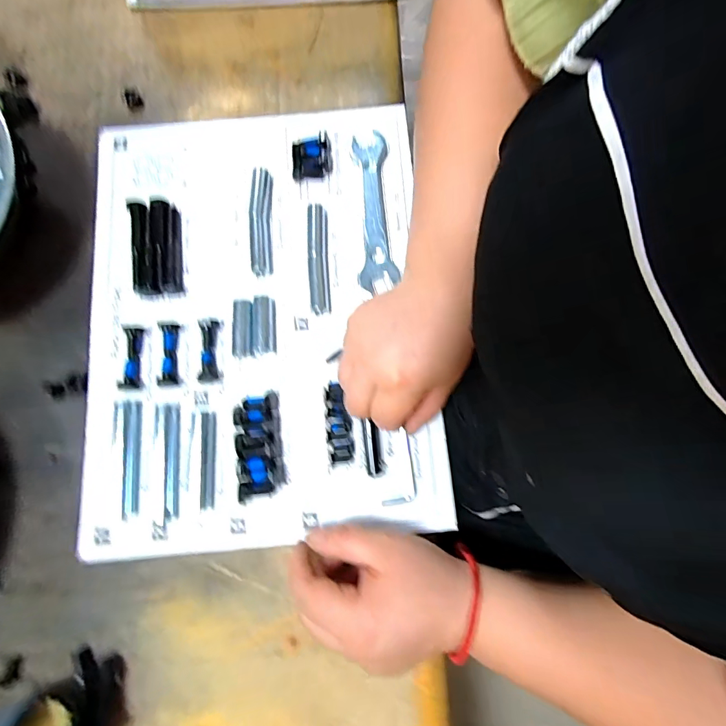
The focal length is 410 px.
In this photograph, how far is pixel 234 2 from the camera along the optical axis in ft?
1.345

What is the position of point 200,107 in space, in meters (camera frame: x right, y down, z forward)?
(-0.159, -0.249, 0.399)

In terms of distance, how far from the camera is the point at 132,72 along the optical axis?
402 millimetres

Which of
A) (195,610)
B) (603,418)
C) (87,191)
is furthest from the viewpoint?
(87,191)

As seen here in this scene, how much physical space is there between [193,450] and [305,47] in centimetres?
39.4

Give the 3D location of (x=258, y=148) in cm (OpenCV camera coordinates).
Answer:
(-9.4, -19.3, 36.9)

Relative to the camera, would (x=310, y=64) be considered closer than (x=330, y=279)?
No

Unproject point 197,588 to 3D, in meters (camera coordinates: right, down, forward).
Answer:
(-0.125, 0.170, 0.309)

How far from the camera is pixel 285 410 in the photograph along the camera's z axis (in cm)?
33.1

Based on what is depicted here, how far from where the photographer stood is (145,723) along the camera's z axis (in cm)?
29.4

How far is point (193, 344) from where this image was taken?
338 mm

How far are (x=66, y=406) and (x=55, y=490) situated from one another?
0.066 metres

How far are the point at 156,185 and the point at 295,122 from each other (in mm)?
138

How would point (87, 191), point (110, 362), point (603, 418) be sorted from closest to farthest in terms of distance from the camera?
1. point (603, 418)
2. point (110, 362)
3. point (87, 191)

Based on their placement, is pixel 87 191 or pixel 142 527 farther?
pixel 87 191

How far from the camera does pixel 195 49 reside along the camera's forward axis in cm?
40.7

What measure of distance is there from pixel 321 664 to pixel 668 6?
15.74 inches

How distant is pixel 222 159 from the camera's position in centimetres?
37.2

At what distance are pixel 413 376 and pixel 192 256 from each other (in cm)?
23.3

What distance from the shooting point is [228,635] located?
0.299 m

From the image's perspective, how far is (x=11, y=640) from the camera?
1.006 ft

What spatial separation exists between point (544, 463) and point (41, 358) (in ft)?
1.256

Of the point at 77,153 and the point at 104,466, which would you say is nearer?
the point at 104,466
